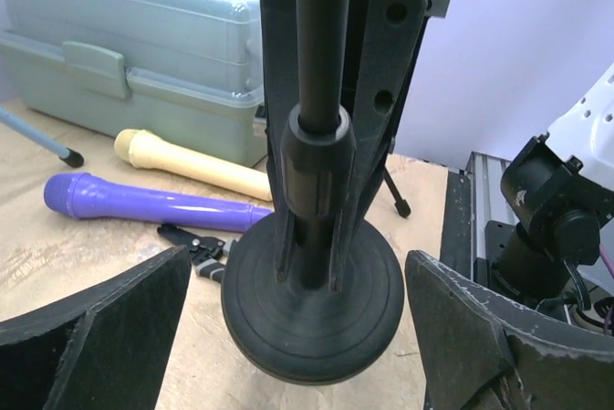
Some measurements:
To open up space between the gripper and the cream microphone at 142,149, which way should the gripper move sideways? Right
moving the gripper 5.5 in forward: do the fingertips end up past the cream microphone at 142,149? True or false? False
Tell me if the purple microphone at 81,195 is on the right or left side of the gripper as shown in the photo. Left
